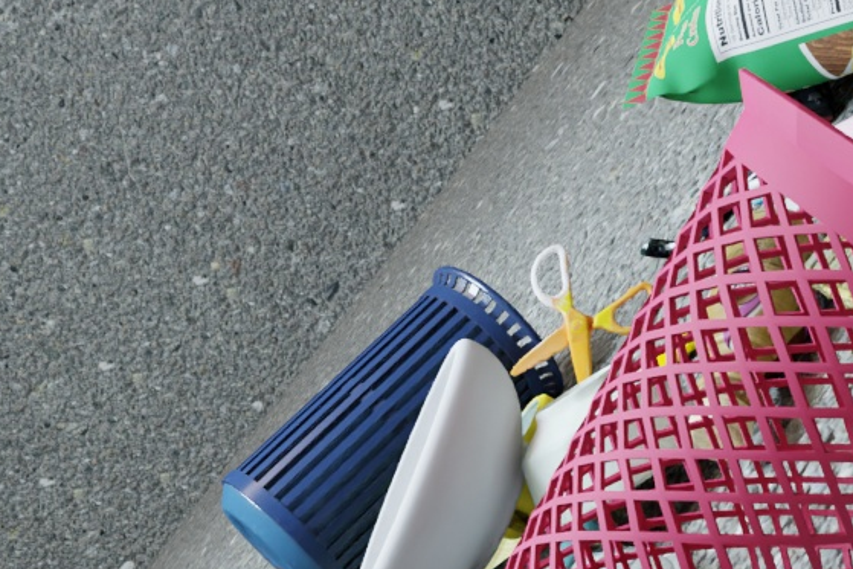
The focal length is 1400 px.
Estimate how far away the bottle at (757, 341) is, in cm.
76.4
